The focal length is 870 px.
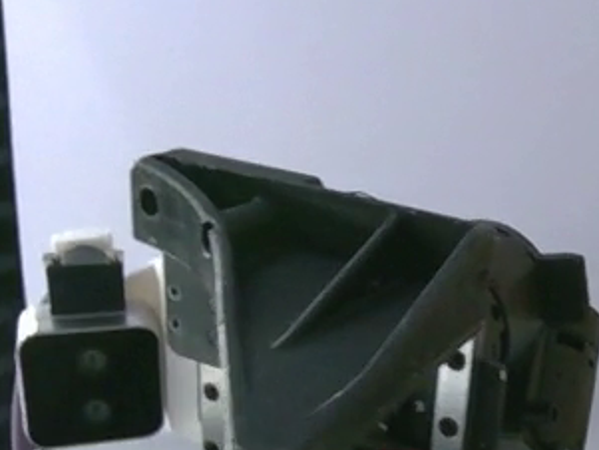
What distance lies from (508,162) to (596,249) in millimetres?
117

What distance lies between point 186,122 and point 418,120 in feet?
0.815

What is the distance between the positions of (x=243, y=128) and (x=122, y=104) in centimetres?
13.8

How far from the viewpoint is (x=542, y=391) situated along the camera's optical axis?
0.324 metres

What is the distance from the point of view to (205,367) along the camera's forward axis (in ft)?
0.897

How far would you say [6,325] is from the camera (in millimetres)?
2944

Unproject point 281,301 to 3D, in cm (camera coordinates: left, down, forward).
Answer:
(0.3, 1.7, 19.2)

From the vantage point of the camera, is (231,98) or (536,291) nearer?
(536,291)

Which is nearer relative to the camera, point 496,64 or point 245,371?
point 245,371

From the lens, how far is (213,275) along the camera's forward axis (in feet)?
0.716

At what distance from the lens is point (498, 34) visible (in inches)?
30.48

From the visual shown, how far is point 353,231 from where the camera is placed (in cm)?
21.4

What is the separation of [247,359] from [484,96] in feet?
2.179

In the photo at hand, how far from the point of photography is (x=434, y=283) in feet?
0.578

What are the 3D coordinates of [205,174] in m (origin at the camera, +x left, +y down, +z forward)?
(0.023, -0.013, 0.236)

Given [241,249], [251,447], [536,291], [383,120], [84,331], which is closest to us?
[251,447]

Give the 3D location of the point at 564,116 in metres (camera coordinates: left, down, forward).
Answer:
(-0.239, -0.100, 0.765)

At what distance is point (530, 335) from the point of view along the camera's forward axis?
1.012 ft

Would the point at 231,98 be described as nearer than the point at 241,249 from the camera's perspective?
No

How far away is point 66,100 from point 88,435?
0.741m

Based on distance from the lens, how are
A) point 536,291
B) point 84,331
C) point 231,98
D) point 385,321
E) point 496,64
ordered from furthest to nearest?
point 231,98
point 496,64
point 536,291
point 84,331
point 385,321

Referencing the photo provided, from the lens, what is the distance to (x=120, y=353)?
291mm

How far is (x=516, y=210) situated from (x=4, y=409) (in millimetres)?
2446
